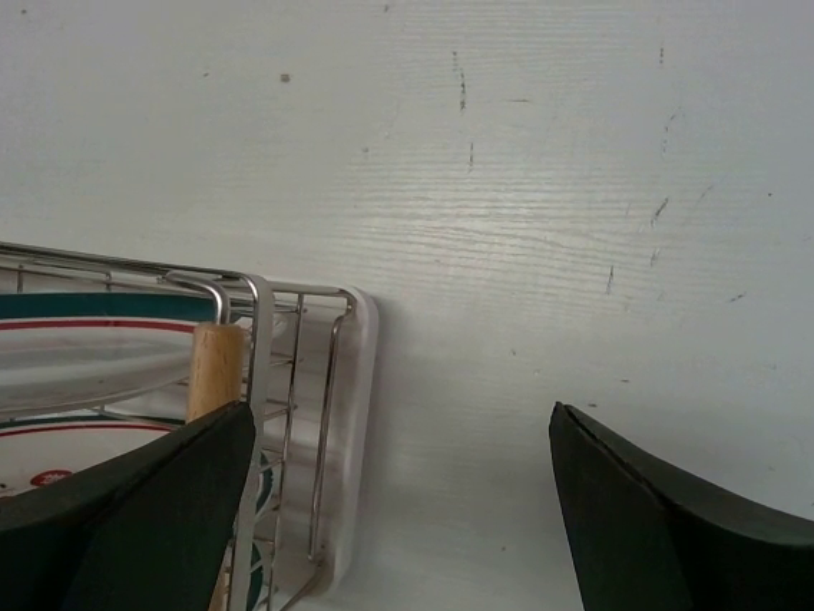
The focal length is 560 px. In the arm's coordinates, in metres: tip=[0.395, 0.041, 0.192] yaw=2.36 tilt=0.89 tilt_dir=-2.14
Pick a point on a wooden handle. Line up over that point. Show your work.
Wooden handle: at (215, 380)
Going straight down, the gripper lands at: (491, 374)
Error right in the picture: about -0.055 m
Error up in the picture: about 0.009 m
Picture right, in the arm's axes = (cos(yaw), sin(yaw)) = (cos(2.36), sin(2.36)) = (-0.710, 0.704)
Picture up, in the arm's axes = (-sin(yaw), cos(yaw)) = (-0.704, -0.710)
Move = error right * picture right + error up * picture up = -0.055 * (-0.710, 0.704) + 0.009 * (-0.704, -0.710) = (0.033, -0.045) m
Goal = tip + move = (0.395, 0.041) + (0.033, -0.045) = (0.428, -0.004) m
Distance to move = sqrt(0.033^2 + (-0.045)^2) = 0.056 m
Lined up to begin with (within 0.02 m)? 0.056 >= 0.02, so no
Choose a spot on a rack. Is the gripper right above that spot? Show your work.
Rack: at (307, 376)
Going straight down, the gripper lands at: (491, 374)
Error right in the picture: about -0.109 m
Error up in the picture: about -0.002 m
Picture right, in the arm's axes = (cos(yaw), sin(yaw)) = (cos(2.36), sin(2.36)) = (-0.710, 0.704)
Picture up, in the arm's axes = (-sin(yaw), cos(yaw)) = (-0.704, -0.710)
Move = error right * picture right + error up * picture up = -0.109 * (-0.710, 0.704) + (-0.002) * (-0.704, -0.710) = (0.079, -0.075) m
Goal = tip + move = (0.395, 0.041) + (0.079, -0.075) = (0.474, -0.034) m
Distance to move = sqrt(0.079^2 + (-0.075)^2) = 0.109 m
Lined up (within 0.02 m)? 0.109 >= 0.02, so no
